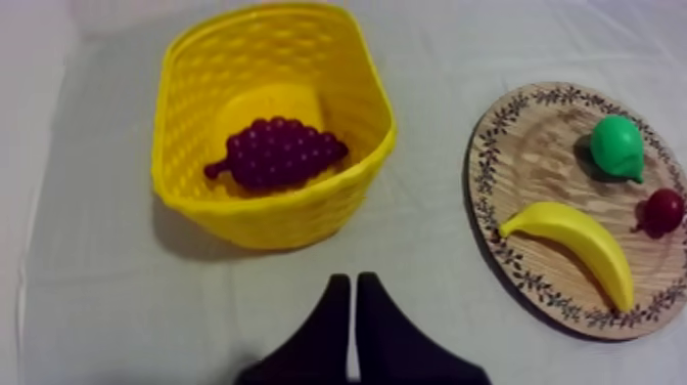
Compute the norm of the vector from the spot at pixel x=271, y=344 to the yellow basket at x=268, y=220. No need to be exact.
Roughly 0.12 metres.

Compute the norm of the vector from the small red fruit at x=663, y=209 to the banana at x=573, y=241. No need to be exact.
Roughly 0.13 metres.

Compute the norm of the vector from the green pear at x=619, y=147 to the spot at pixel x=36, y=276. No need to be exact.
Roughly 0.68 metres.

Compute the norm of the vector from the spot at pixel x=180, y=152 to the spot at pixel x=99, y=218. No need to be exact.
Roughly 0.15 metres.

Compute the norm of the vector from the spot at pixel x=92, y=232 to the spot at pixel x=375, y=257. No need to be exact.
Roughly 0.31 metres.

